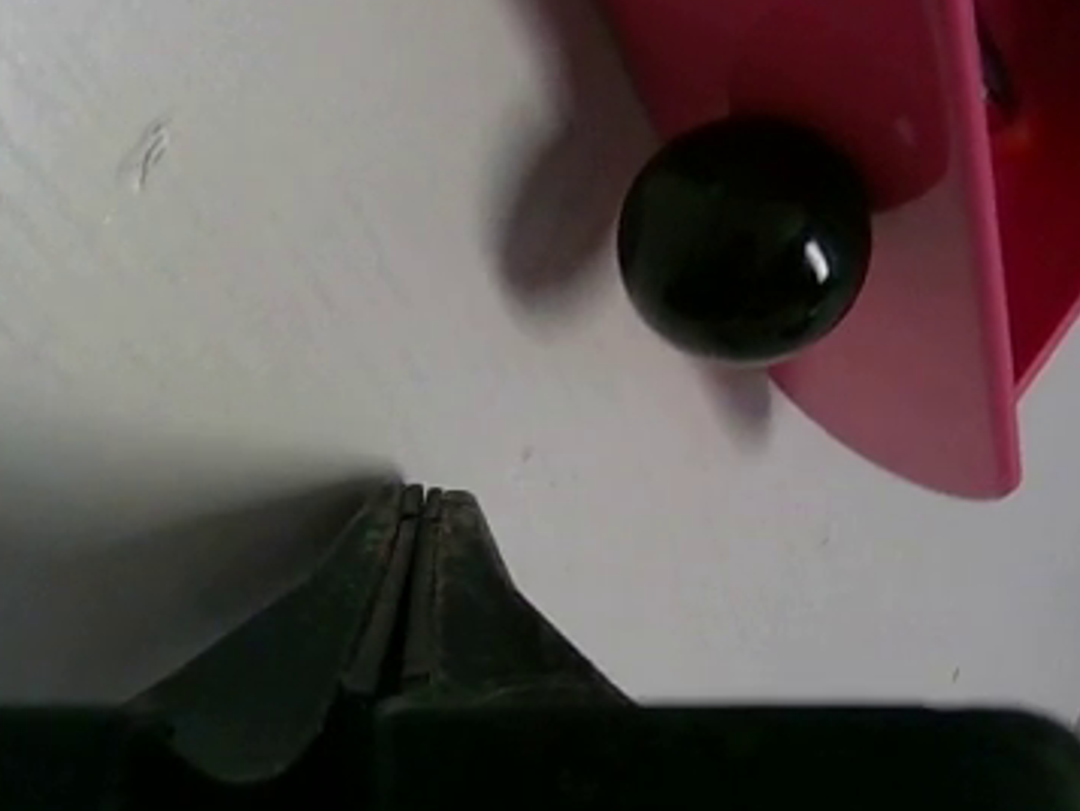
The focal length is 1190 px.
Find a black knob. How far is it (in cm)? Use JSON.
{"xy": [745, 219], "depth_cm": 13.6}
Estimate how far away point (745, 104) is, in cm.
14.5
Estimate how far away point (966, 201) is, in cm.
13.4
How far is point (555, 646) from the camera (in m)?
0.093
